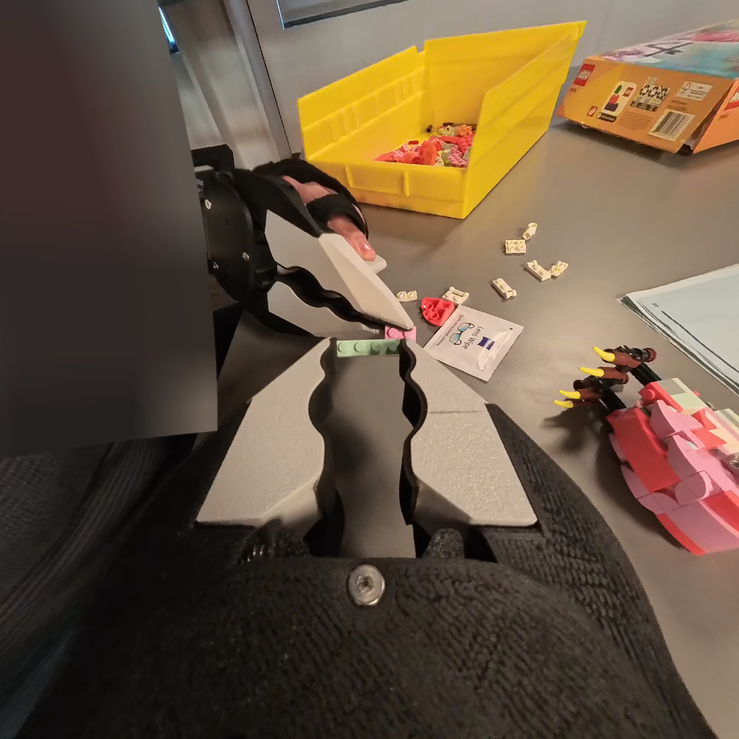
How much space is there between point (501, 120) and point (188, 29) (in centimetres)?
271.6

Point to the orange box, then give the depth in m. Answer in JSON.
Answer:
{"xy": [656, 100], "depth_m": 0.336}

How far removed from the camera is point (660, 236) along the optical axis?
260 mm

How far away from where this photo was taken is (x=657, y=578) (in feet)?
0.418

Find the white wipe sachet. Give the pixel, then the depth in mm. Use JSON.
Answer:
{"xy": [475, 340], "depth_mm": 218}

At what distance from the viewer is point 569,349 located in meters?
0.205

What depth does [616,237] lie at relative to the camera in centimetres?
26.9

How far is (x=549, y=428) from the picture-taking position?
173 millimetres

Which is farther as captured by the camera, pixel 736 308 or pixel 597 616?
pixel 736 308

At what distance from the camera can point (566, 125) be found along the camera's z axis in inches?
17.26

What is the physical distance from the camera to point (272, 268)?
0.665 feet

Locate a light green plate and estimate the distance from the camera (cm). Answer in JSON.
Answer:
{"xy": [366, 347], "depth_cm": 15.3}

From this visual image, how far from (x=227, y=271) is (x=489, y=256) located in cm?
21.9

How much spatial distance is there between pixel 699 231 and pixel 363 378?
12.02 inches

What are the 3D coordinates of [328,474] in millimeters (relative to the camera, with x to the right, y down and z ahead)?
(-10, 26, 77)

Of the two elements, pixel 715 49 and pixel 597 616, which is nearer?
pixel 597 616

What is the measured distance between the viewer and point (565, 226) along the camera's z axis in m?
0.290

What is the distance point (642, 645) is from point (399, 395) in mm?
159

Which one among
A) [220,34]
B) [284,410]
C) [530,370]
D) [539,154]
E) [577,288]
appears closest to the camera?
[284,410]

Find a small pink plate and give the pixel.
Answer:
(400, 333)

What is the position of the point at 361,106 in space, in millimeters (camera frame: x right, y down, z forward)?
(-10, -335, 395)
